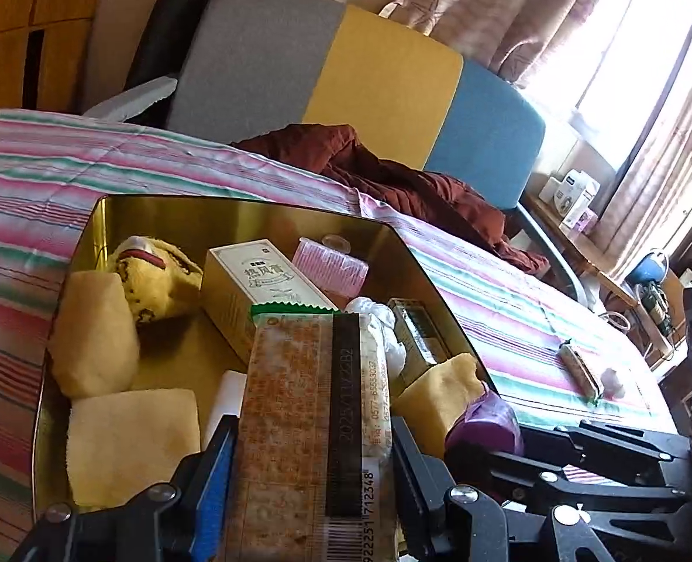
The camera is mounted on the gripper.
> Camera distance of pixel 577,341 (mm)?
539 mm
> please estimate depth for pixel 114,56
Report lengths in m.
0.942 m
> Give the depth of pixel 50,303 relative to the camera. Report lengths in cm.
20.2 cm
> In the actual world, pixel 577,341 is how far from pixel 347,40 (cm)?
92.2 cm
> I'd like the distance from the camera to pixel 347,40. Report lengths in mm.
850 mm
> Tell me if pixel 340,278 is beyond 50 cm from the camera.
No
